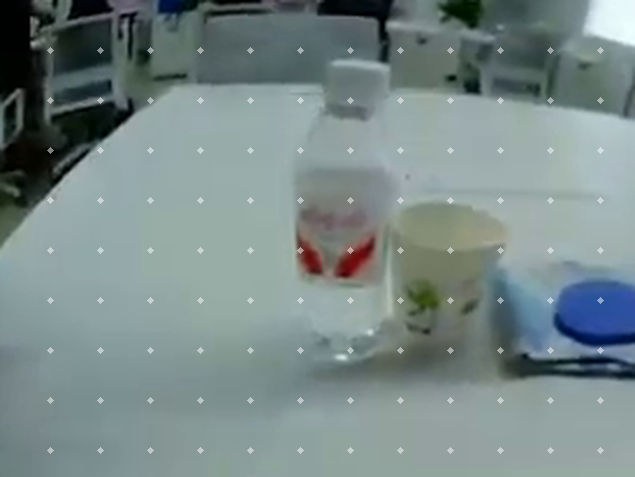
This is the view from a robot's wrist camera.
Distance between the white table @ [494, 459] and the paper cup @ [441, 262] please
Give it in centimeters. 11.6
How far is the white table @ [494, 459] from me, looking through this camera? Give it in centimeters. 23.2
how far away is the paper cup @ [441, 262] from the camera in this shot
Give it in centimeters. 27.8
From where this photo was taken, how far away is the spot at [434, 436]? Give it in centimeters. 25.1
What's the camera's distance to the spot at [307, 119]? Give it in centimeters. 82.3
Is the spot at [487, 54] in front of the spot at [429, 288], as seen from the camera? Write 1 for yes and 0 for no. 0
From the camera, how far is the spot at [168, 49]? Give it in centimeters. 473.3
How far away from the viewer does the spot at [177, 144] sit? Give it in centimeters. 70.8
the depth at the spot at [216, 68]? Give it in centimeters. 113.2
